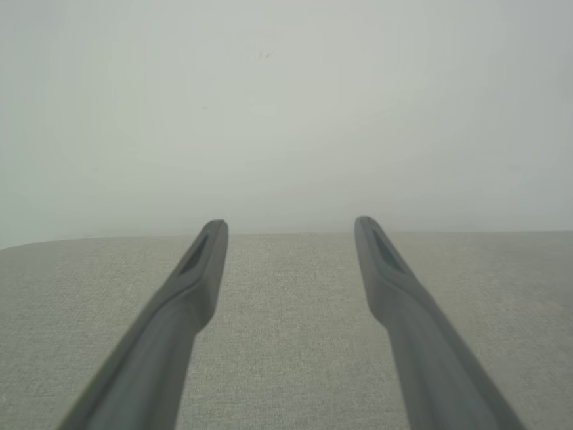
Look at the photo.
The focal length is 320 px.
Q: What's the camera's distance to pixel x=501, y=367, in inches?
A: 10.3
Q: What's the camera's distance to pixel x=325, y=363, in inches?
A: 10.7
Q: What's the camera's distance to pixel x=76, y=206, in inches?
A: 25.7
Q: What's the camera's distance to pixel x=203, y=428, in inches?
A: 8.9
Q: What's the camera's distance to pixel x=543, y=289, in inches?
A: 14.1
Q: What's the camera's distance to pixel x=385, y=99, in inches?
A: 22.9
